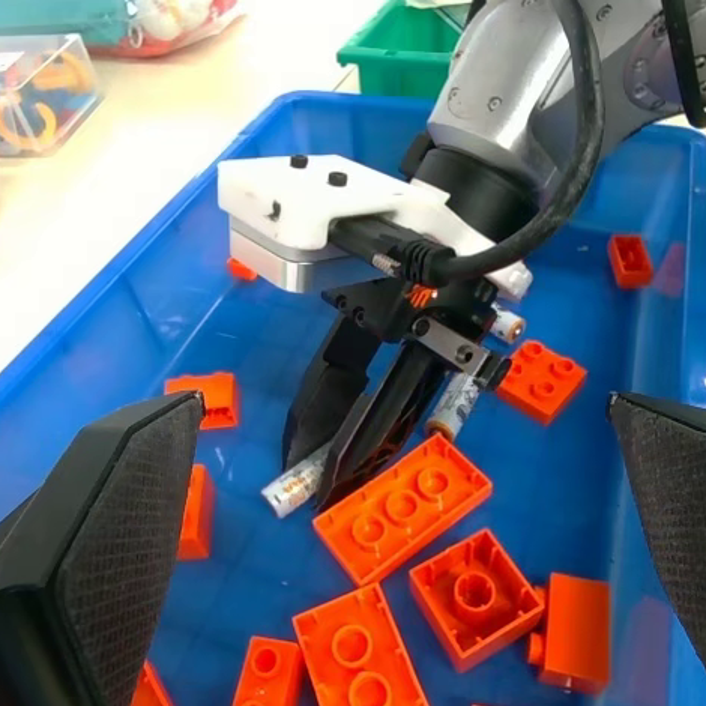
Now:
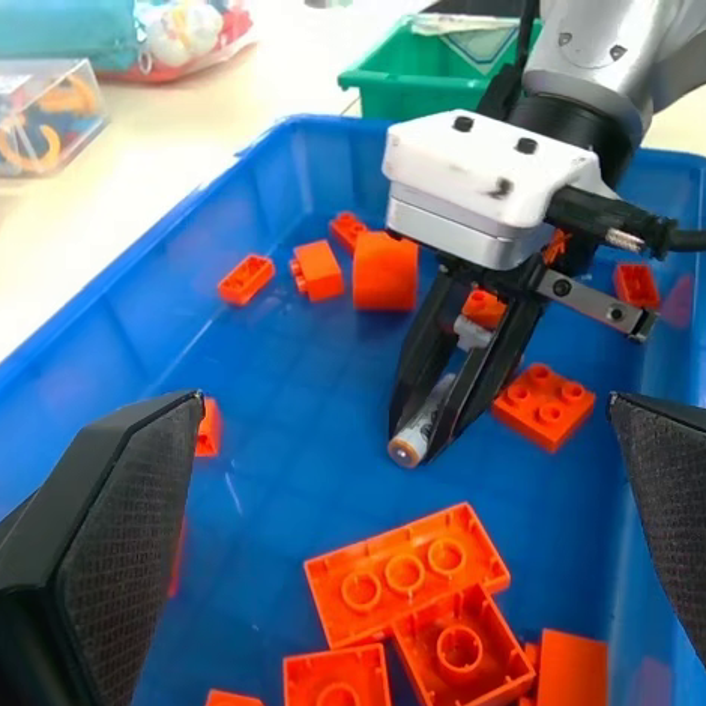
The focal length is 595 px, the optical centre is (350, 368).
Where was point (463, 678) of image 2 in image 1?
[480, 616]
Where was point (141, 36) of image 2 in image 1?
[132, 10]
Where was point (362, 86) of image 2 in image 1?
[360, 62]
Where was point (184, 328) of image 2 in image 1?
[197, 304]
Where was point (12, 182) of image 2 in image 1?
[12, 161]
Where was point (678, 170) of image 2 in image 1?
[669, 143]
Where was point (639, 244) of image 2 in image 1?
moved
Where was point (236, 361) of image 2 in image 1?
[249, 335]
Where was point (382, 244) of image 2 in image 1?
hidden
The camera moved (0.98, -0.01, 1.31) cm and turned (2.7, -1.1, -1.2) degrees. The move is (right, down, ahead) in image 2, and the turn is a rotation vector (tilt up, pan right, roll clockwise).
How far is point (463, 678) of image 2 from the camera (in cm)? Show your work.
Match in image 1: (480, 616)
Lens distortion: small
Without the rotation = (480, 616) rotated by (-2.7, 1.1, 1.2) degrees = (489, 654)
Parallax in x = 489 - 463 = 26 px
Pixels from centre = 489 - 350 = 139 px
Depth = (focal length * move right - pixels from centre * move ahead) / parallax = (595 * 0.98 - 139 * 1.31) / 26 = (583.1 - 182.09) / 26 = 401.01 / 26 = 15.4 cm
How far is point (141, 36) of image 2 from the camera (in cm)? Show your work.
Match in image 1: (132, 10)
Lens distortion: too large to triangulate
Depth ≈ 53.0 cm
